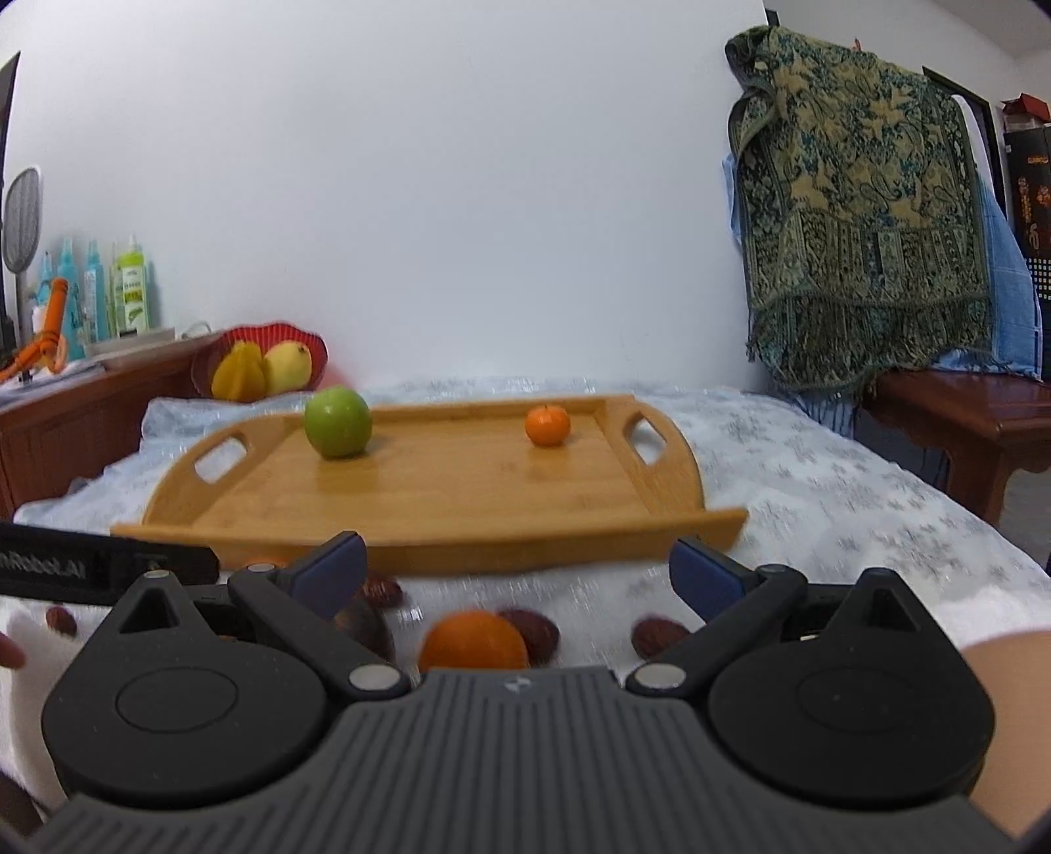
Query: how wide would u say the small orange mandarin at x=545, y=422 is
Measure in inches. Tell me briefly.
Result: The true width of the small orange mandarin at x=545, y=422 is 1.4in.
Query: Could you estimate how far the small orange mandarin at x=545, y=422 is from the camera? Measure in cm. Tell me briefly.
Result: The range from the camera to the small orange mandarin at x=545, y=422 is 38.6cm.
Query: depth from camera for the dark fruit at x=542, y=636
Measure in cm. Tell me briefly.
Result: The dark fruit at x=542, y=636 appears at a camera distance of 18.2cm.
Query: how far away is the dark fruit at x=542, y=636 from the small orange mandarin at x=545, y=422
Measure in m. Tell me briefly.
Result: distance from the small orange mandarin at x=545, y=422 to the dark fruit at x=542, y=636 is roughly 0.221m
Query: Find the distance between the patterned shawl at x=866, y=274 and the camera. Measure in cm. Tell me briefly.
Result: The patterned shawl at x=866, y=274 lies at roughly 64.0cm from the camera.
